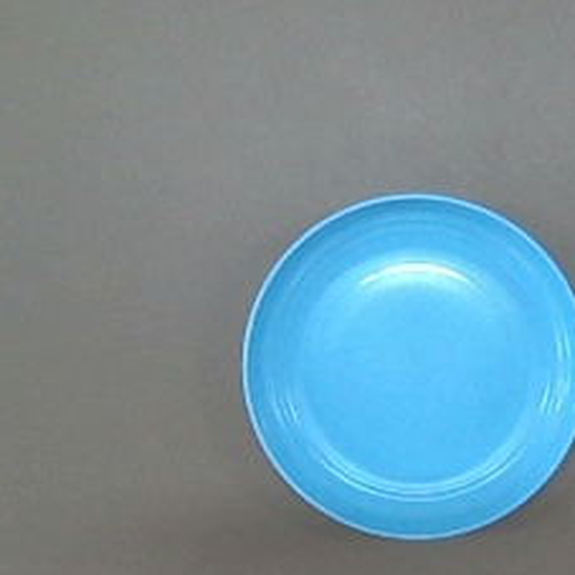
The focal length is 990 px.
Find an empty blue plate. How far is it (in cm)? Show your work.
Position in the image: (416, 363)
Edges: (416, 196), (416, 538)
Size in the image = 538 - 196 = 342 px
True size ~ 19.6 cm
Distance = focal length * true size / size in the image = 990 * 19.6 / 342 = 56.7 cm
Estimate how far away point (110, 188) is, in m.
0.58
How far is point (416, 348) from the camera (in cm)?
57.7
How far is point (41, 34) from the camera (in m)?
0.57
